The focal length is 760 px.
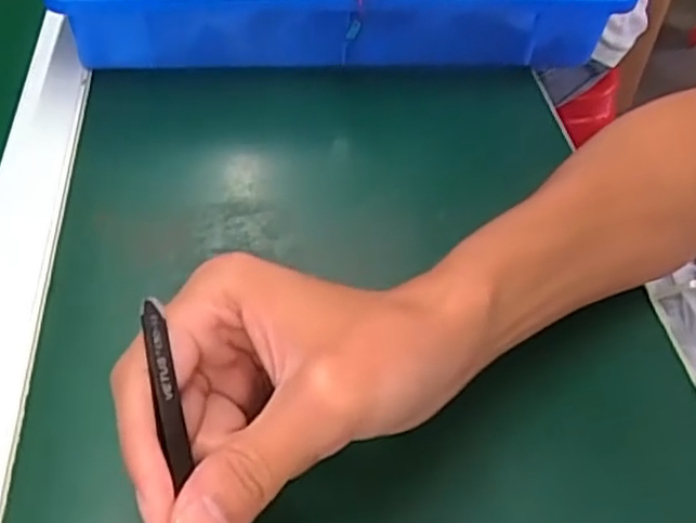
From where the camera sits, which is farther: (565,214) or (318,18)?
(318,18)

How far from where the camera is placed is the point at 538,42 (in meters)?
0.497

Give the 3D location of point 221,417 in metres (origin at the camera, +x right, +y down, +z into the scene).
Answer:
(-0.044, 0.054, 0.267)

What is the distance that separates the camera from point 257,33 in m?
0.468

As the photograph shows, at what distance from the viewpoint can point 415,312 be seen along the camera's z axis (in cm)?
27.5

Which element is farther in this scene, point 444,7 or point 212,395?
point 444,7

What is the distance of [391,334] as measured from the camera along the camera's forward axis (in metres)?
0.261

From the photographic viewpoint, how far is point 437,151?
0.476 m

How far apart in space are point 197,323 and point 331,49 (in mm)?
284

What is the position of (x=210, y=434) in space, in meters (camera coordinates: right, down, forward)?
(-0.047, 0.059, 0.262)

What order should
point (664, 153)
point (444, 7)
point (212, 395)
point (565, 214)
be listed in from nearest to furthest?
point (212, 395) < point (565, 214) < point (664, 153) < point (444, 7)

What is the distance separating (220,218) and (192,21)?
13.6 centimetres

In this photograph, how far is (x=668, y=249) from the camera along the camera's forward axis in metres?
0.378

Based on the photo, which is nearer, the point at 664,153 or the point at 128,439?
the point at 128,439

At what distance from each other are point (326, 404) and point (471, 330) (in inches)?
2.91

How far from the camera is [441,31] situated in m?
0.475

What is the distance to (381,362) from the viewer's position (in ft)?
0.816

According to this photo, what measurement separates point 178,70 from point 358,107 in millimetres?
123

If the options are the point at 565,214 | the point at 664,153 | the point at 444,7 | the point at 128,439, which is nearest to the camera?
the point at 128,439

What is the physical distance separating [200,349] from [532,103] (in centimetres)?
33.7

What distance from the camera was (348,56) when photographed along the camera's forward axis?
1.566 ft

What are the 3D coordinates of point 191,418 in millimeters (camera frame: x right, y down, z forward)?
(-53, 53, 258)

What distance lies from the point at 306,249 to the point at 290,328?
0.138 metres
